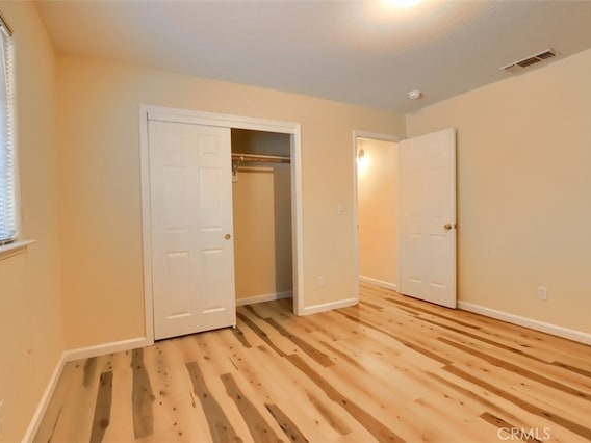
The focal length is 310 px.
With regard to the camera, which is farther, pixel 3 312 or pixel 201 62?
pixel 201 62

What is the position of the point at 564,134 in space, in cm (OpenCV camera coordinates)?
(238, -77, 274)

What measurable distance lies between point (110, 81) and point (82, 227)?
124 centimetres

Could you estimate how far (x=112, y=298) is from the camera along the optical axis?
263 centimetres

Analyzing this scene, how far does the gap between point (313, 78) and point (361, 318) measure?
2525mm

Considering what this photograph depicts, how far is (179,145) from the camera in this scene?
2883 mm

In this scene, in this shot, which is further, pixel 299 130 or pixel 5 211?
pixel 299 130

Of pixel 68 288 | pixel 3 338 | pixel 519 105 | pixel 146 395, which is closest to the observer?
pixel 3 338

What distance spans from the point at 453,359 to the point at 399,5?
99.9 inches

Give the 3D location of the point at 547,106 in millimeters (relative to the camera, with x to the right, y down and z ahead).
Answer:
(2311, -1053, 2836)

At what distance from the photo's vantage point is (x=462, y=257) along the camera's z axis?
3.61 metres

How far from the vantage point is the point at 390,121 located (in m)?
4.10

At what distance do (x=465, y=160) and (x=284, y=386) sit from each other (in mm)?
3070

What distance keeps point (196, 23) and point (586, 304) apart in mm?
3801

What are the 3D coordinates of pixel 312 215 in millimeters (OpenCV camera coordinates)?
(197, -66, 3558)

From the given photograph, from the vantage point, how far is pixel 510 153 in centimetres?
313

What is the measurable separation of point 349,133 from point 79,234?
296 centimetres

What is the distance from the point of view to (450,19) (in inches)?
83.0

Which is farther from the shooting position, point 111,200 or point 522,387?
point 111,200

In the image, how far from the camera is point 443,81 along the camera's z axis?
3.15 metres

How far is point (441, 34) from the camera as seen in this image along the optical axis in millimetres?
2293

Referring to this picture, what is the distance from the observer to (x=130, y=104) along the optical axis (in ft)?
8.81

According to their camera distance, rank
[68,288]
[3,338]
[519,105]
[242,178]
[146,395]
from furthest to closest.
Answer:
[242,178]
[519,105]
[68,288]
[146,395]
[3,338]
